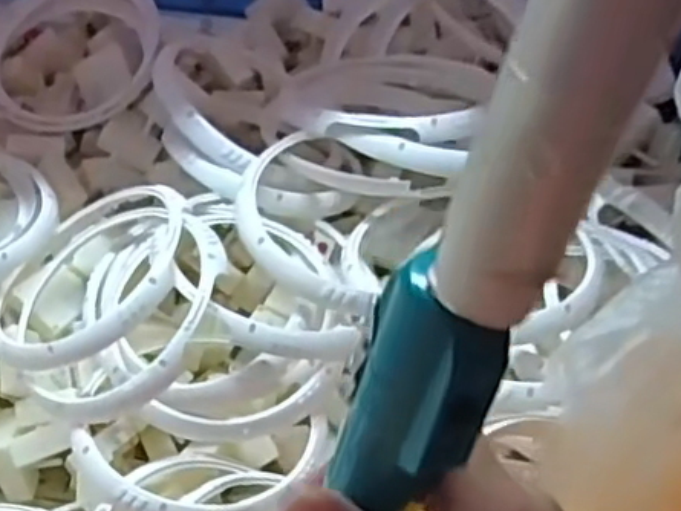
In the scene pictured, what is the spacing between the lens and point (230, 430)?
0.603 metres

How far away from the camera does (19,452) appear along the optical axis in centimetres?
61.9

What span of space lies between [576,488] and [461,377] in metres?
0.324

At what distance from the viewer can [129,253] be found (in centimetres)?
68.4

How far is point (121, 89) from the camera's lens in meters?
0.867

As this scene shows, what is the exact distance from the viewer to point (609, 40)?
204 millimetres

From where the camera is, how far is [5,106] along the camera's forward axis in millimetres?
840

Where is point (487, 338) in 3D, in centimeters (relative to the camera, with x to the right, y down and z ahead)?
(3.7, 2.4, 25.7)

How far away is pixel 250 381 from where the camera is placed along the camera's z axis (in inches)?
24.66

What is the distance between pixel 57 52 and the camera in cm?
93.6

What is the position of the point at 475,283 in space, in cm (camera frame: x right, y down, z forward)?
(3.2, 0.8, 24.1)

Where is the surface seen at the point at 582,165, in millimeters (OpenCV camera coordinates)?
(50, -19, 219)

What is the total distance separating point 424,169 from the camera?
2.440ft
